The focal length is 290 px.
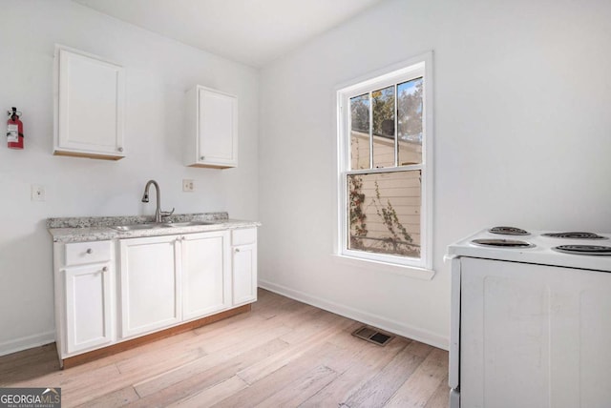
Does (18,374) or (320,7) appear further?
(320,7)

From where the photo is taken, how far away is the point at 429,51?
7.07 ft

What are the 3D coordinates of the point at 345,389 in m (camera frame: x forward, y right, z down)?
(1.70, 0.23, 1.09)

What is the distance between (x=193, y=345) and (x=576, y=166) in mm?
2765

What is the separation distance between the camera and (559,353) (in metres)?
0.98

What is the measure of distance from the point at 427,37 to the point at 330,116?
3.35ft

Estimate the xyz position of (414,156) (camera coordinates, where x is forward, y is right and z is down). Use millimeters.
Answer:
(2344, 881, -381)

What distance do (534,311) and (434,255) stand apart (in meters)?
1.17

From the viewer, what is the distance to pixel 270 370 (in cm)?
189

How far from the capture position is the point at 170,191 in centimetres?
291

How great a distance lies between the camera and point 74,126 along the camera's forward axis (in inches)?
83.0

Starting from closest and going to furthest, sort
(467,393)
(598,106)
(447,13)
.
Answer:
(467,393), (598,106), (447,13)

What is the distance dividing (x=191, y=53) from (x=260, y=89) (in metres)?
0.88

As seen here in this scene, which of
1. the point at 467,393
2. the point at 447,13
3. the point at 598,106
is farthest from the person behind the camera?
the point at 447,13

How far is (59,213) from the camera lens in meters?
2.30

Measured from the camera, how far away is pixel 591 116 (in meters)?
1.58

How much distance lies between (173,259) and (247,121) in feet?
6.50

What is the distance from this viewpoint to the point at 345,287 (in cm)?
277

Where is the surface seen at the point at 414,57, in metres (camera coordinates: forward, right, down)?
(2.23, 0.84, -1.12)

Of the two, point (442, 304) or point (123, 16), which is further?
point (123, 16)

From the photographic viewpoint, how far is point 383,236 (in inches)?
102

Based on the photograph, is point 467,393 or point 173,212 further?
point 173,212

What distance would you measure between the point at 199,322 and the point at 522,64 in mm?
3036
